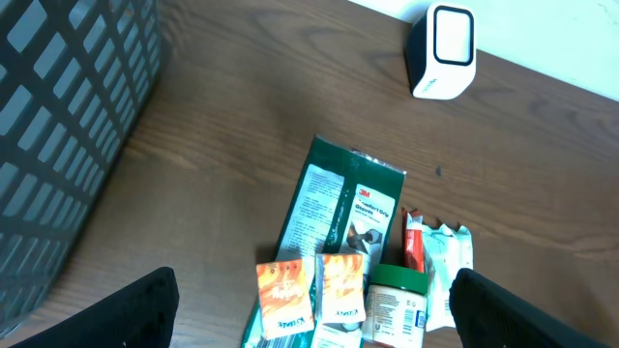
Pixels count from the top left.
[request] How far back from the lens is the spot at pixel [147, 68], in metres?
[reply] Somewhere near 0.337 m.
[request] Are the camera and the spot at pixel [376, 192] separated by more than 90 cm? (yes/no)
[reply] No.
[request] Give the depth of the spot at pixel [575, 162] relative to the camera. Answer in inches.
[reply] Roughly 22.2 in.
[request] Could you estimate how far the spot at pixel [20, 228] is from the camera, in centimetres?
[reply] I'd say 21.3 cm.
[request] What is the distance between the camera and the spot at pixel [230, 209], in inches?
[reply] I'd say 15.0 in.
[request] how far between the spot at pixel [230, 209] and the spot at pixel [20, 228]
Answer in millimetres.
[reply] Just about 196 mm.
